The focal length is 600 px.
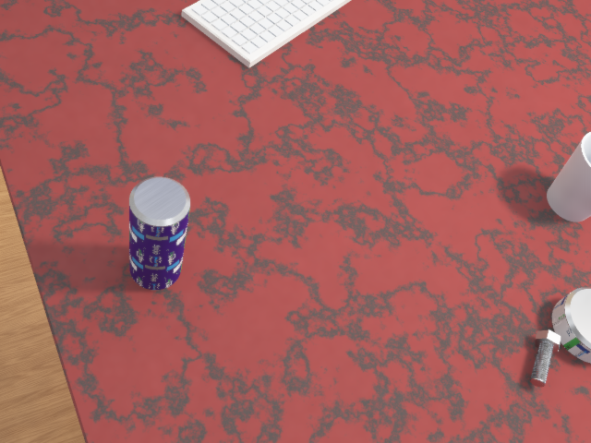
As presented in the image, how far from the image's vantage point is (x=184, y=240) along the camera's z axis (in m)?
0.577

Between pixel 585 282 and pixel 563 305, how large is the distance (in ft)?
0.285

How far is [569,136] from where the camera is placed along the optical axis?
91.0 centimetres

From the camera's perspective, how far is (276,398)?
59.6cm

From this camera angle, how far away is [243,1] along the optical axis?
887mm

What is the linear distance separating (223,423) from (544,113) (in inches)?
26.56

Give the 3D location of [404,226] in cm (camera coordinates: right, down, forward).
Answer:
(13.5, 0.6, 74.8)

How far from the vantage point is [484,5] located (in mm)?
1048

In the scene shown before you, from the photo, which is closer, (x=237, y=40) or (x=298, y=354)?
(x=298, y=354)

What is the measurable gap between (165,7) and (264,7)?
0.466 feet

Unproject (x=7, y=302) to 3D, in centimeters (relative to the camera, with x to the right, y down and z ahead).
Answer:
(-68.0, 19.1, 142.9)

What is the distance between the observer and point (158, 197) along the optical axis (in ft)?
1.745

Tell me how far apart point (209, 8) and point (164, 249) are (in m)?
0.445

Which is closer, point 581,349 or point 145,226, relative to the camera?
point 145,226

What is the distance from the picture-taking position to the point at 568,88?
974 millimetres

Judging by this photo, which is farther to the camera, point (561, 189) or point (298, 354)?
point (561, 189)

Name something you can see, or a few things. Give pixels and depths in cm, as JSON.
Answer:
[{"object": "can", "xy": [157, 232], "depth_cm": 52.9}, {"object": "bolt", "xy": [544, 355], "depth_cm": 66.9}]

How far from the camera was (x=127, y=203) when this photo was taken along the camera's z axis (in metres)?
0.678
